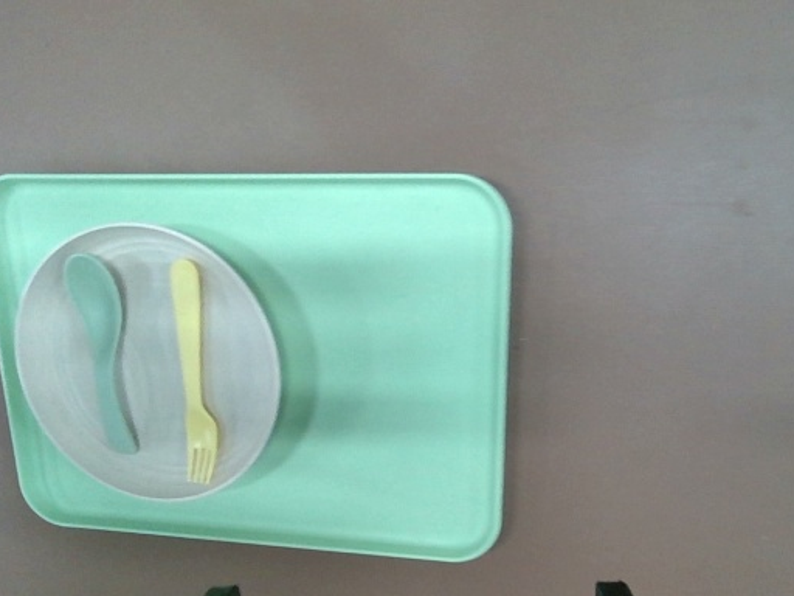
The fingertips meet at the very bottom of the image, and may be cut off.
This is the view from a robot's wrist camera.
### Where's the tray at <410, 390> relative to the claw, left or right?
It's left for the tray at <410, 390>.

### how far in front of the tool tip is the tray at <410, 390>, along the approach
The tray at <410, 390>: 0.256 metres.

